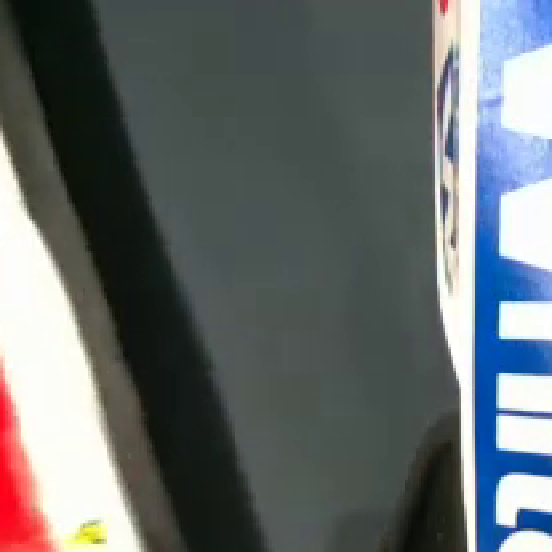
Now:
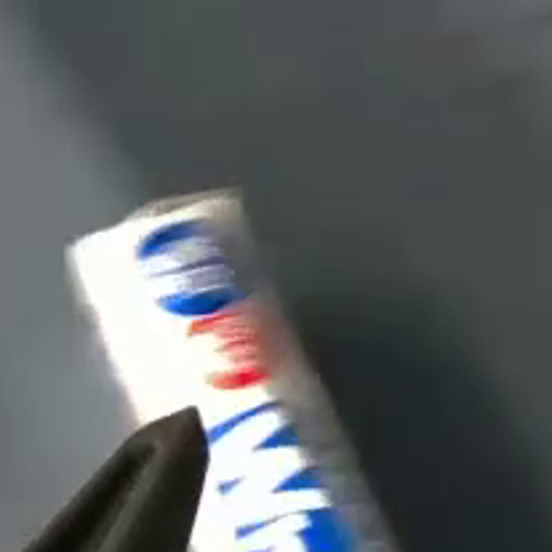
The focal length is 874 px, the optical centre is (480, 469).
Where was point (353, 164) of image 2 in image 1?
out of view
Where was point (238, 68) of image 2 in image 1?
out of view
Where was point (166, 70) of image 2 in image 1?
out of view
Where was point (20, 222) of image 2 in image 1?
out of view
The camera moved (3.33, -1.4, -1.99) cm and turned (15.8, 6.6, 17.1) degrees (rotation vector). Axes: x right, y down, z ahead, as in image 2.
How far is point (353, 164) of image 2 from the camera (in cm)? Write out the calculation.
Match in image 1: out of view, so can't triangulate
Depth ≈ 29.1 cm
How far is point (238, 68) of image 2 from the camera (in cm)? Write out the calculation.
Match in image 1: out of view, so can't triangulate
Depth ≈ 29.9 cm
